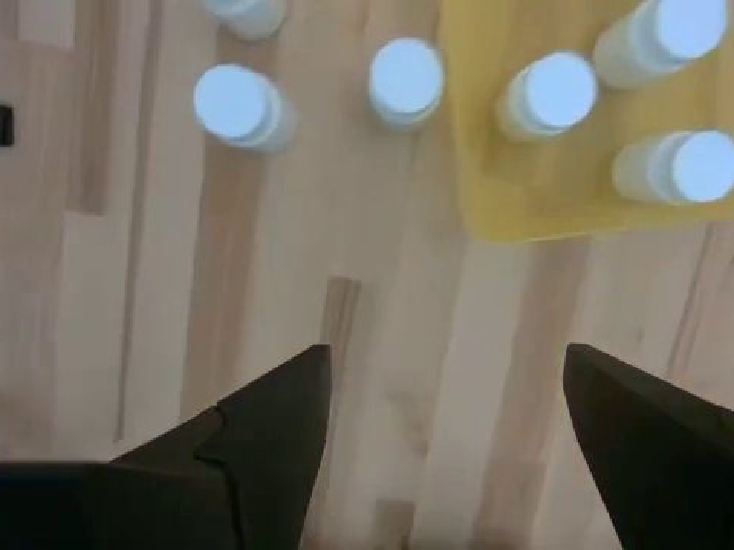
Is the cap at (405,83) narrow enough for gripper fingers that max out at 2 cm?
Nope
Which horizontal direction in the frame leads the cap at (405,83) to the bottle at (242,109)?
left
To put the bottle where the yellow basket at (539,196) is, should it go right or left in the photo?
right
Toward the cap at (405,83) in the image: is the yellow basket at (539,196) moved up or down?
up
